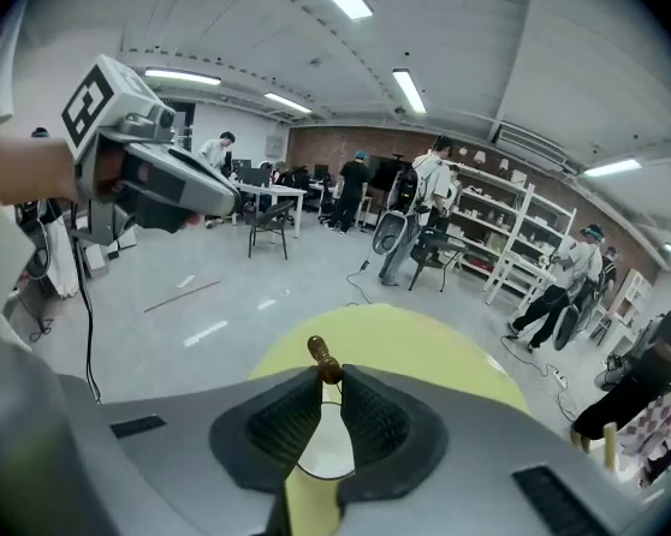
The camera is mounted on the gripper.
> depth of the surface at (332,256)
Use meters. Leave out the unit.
2.586
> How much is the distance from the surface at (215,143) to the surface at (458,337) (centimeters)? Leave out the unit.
382.9
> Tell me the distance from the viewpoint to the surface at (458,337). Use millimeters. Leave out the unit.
428
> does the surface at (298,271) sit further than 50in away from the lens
Yep
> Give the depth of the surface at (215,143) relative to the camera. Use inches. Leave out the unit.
94.4
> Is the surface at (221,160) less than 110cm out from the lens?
Nope
